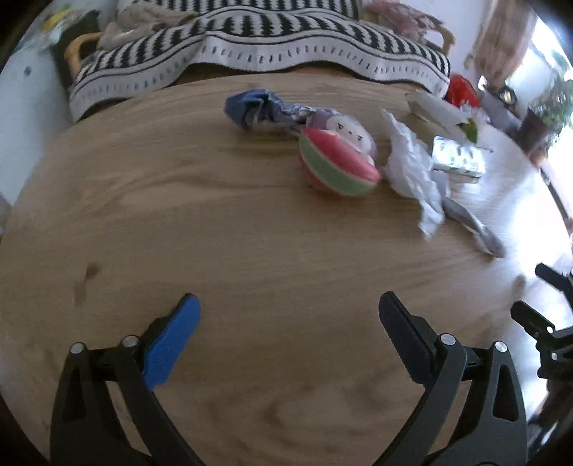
The true length of the pink-and-green striped ball, not its pixel size, is 56 mm.
